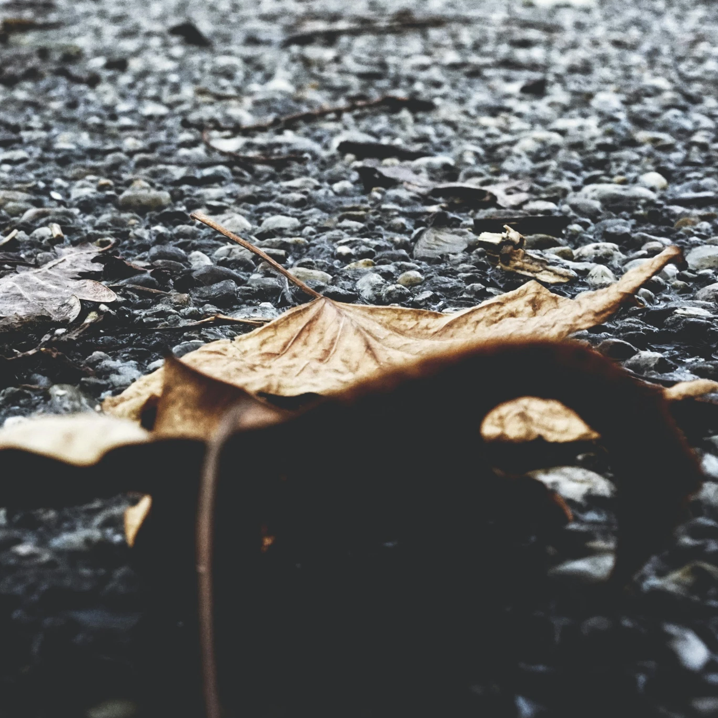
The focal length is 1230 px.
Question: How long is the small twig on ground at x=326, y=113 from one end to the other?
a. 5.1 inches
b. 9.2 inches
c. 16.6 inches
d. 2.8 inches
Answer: a. 5.1 inches

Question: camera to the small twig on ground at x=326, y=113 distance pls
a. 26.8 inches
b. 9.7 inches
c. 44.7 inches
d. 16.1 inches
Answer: a. 26.8 inches

